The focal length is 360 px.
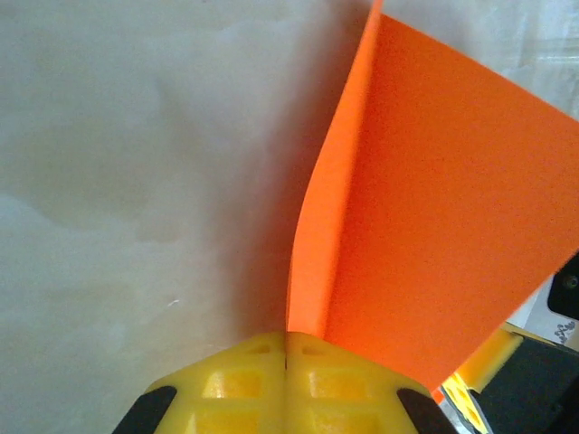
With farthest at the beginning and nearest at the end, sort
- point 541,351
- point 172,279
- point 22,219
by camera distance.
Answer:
point 541,351
point 172,279
point 22,219

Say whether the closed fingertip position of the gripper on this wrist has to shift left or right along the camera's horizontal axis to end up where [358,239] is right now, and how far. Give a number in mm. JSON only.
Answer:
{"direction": "right", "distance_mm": 23}

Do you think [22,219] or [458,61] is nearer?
[22,219]

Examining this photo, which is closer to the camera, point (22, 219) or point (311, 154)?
point (22, 219)

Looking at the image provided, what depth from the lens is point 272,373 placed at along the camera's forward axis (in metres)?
0.068

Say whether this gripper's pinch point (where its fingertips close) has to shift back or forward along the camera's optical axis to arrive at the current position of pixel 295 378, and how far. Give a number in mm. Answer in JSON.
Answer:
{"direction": "back", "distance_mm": 27}

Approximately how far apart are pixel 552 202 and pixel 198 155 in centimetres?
10.4

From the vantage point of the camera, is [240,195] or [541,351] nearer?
[240,195]

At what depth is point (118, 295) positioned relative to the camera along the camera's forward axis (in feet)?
0.229

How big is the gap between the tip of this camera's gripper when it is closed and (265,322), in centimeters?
1.3

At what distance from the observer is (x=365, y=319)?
124 mm

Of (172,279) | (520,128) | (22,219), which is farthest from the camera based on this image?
(520,128)

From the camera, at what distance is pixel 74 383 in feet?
0.226

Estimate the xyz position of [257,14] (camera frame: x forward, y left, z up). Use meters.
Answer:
(0.072, 0.005, 0.042)

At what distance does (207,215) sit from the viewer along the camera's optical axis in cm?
7.9

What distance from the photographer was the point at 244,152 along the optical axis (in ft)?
0.264

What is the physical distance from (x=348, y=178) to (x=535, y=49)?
169 millimetres

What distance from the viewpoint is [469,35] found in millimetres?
138

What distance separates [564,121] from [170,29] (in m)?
0.104

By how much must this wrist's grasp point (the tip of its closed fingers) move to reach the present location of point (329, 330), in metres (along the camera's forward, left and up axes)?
(0.033, -0.016, -0.005)

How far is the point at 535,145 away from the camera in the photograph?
0.330 feet

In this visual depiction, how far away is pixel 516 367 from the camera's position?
0.523 ft

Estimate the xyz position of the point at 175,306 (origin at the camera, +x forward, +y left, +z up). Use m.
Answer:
(0.080, 0.024, -0.020)

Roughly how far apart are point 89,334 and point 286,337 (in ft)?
0.138

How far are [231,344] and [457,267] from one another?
0.249 feet

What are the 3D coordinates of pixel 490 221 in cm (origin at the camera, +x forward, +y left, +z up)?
(11.0, -6.4, -0.1)

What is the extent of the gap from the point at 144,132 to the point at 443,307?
4.29 inches
